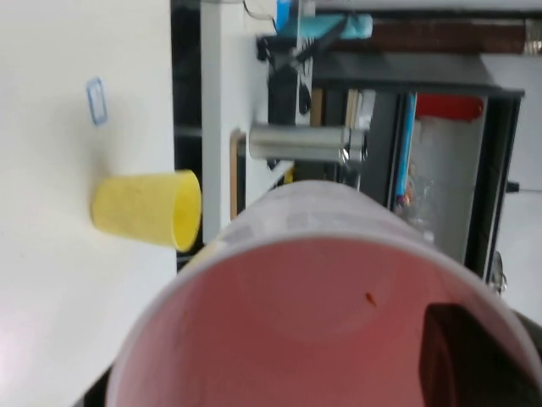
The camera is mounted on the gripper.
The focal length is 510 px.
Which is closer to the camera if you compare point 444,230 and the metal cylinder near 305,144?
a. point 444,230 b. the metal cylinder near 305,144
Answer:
b
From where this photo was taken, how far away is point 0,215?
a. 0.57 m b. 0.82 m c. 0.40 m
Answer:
c
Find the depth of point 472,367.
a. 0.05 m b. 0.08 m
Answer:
b
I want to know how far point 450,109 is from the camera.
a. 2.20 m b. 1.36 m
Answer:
a
